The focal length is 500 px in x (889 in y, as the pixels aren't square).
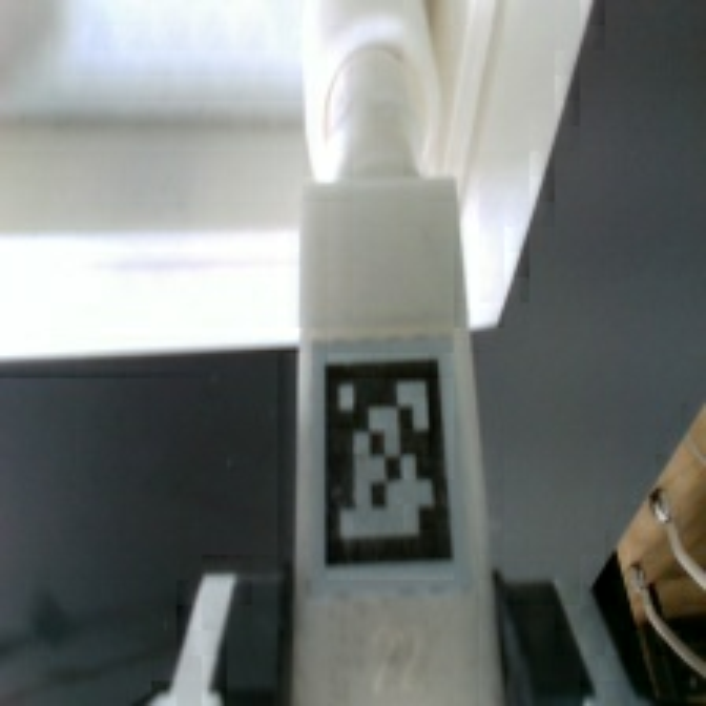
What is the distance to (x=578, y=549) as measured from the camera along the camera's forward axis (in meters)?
0.327

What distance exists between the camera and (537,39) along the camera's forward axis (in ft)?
0.392

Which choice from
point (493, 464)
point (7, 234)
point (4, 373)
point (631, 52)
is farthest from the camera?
point (493, 464)

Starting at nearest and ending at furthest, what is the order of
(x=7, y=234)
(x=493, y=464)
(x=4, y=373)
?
(x=7, y=234)
(x=4, y=373)
(x=493, y=464)

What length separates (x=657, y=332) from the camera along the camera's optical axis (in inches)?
9.01

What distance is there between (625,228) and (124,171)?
7.03 inches

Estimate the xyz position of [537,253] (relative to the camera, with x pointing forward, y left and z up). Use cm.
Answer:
(19.5, -7.0, 2.1)

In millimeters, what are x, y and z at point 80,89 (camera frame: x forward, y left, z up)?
(140, 78, 41)

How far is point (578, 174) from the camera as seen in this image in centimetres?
17.9

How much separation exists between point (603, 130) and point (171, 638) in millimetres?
288

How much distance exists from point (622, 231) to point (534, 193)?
7.6 centimetres

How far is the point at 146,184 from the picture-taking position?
5.46 inches

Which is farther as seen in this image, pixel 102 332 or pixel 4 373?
pixel 4 373

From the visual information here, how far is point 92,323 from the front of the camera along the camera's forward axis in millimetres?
143

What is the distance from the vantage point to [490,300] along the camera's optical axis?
0.526ft

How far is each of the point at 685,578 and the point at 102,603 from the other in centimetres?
256.2

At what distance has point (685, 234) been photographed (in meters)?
0.201

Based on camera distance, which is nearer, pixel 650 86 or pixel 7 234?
pixel 7 234

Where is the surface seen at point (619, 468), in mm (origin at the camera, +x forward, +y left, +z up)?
(283, -148, -38)

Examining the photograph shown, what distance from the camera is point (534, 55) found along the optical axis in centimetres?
12.1

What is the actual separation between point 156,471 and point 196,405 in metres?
0.036

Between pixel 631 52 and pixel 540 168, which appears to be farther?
pixel 631 52

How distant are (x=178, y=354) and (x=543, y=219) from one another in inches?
5.70
